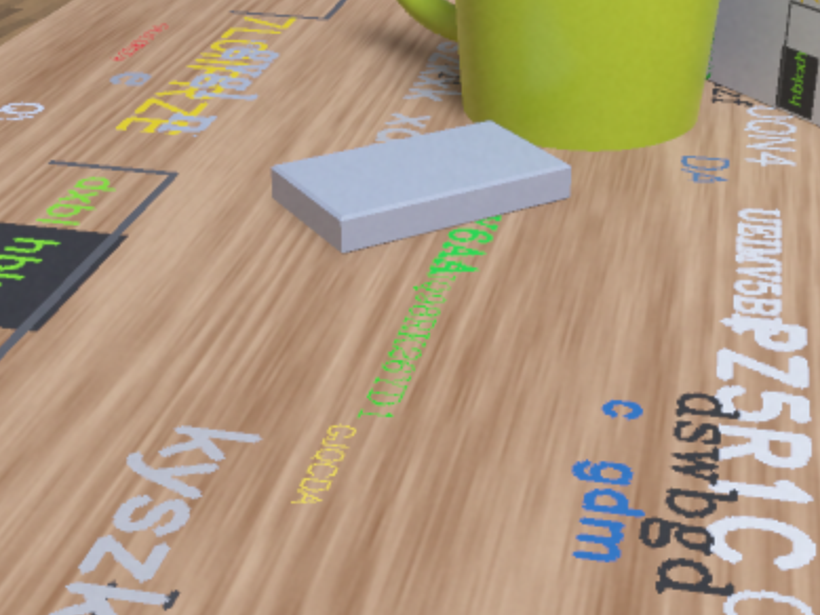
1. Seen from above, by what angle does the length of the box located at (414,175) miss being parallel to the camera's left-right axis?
~30°.
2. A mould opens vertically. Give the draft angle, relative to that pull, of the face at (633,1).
~4°.
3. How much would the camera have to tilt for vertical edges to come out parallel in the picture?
~28°.
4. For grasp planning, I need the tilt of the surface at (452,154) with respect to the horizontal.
~0°.
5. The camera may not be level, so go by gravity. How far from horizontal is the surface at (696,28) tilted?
~85°.
